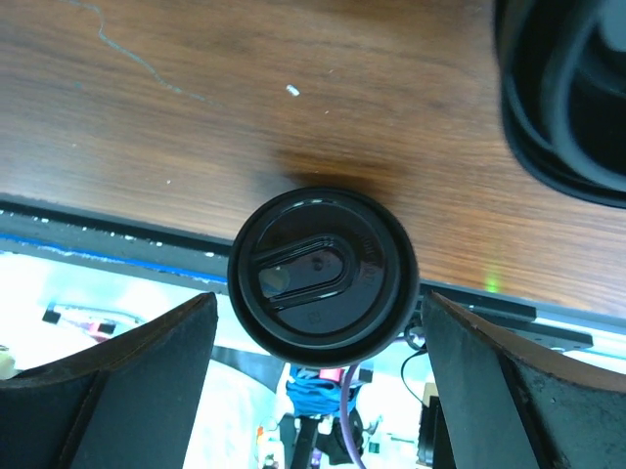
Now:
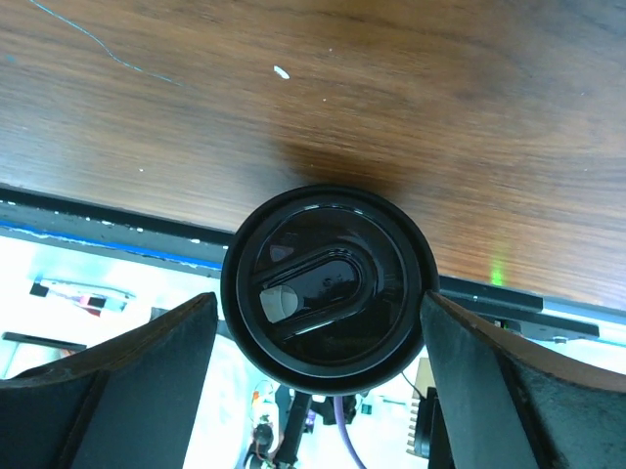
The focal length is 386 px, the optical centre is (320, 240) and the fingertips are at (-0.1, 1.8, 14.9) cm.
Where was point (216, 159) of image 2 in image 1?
[236, 169]
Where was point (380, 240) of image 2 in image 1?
[366, 232]
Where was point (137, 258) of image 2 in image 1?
[153, 275]
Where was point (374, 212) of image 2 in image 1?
[361, 208]
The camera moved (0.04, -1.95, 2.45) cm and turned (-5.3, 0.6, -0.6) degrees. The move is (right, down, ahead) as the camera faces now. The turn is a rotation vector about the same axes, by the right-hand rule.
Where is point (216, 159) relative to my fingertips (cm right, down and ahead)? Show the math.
In image 1: (236, 169)
Lens distortion: small
With the camera's turn undone = (236, 169) rotated by (5.3, -0.6, 0.6) degrees = (231, 130)
Disparity in y = 130 - 159 = -29 px
Pixels from centre = 130 - 240 = -110 px
Depth = (focal length × move down - pixels from centre × move ahead) / disparity = (386 × (-1.95) - (-110) × 2.45) / (-29) = (-752.7 - (-269.5)) / (-29) = -483.2 / (-29) = 16.7 cm
Right of the camera = (x - centre x) × depth / focal length = (216 - 320) × 16.7 / 386 = -4.5 cm
Down from the camera = (y - centre y) × depth / focal length = (159 - 240) × 16.7 / 386 = -3.5 cm
From the fingertips = (right, down, depth) - fingertips = (-4.5, -3.5, 16.7) - (-0.1, 1.8, 14.9) = (-4.4, -5.3, 1.8) cm
If I closed now, would that point be between the fingertips? no
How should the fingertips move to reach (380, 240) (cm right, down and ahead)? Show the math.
In image 1: (366, 232)
Lens distortion: small
With the camera's turn undone = (366, 232) rotated by (5.3, -0.6, 0.6) degrees = (362, 197)
Disparity in y = 197 - 240 = -43 px
Pixels from centre = 197 - 240 = -43 px
Depth = (focal length × move down - pixels from centre × move ahead) / disparity = (386 × (-1.95) - (-43) × 2.45) / (-43) = (-752.7 - (-105.35)) / (-43) = -647.35 / (-43) = 15.1 cm
Right of the camera = (x - centre x) × depth / focal length = (380 - 320) × 15.1 / 386 = 2.3 cm
Down from the camera = (y - centre y) × depth / focal length = (240 - 240) × 15.1 / 386 = 0.0 cm
From the fingertips = (right, down, depth) - fingertips = (2.3, 0.0, 15.1) - (-0.1, 1.8, 14.9) = (2.4, -1.8, 0.2) cm
If I closed now, would that point be between the fingertips? maybe
